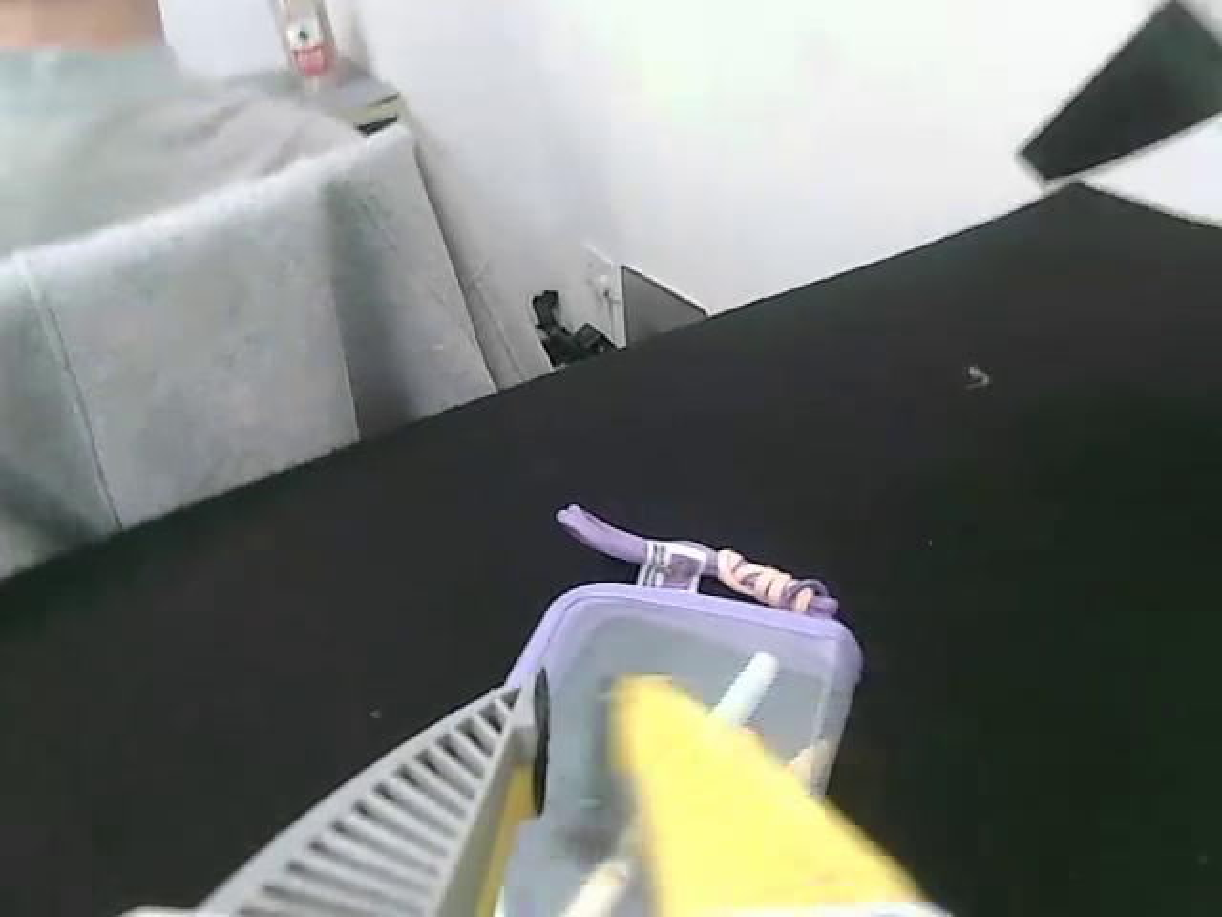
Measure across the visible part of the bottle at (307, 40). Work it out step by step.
Actual span ≈ 9.2 cm
Edges: (285, 46), (334, 34)
Apparent span = √((334 - 285)² + (46 - 34)²) = 50 px
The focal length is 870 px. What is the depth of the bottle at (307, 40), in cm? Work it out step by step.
Depth = focal length · actual span / apparent span = 870 · 9.2 / 50 = 160.1 cm
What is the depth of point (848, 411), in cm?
46.2
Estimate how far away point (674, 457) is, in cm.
45.2
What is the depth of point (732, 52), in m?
1.254
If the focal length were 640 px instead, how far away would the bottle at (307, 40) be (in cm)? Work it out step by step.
Depth = focal length · actual span / apparent span = 640 · 9.2 / 50 = 117.8 cm
